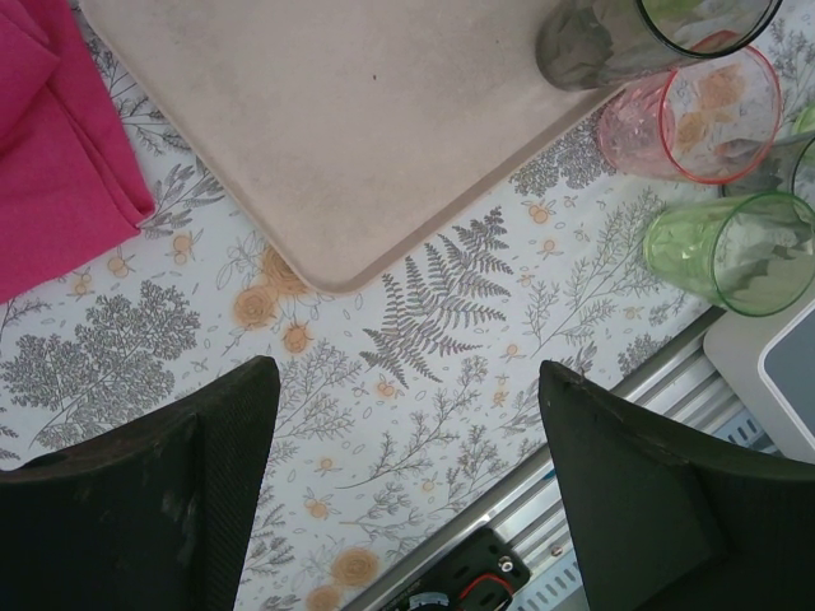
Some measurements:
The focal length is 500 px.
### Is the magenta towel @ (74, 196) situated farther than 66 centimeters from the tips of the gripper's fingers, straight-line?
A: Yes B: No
B

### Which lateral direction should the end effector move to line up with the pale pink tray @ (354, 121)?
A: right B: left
B

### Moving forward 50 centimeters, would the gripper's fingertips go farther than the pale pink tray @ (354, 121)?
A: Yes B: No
A

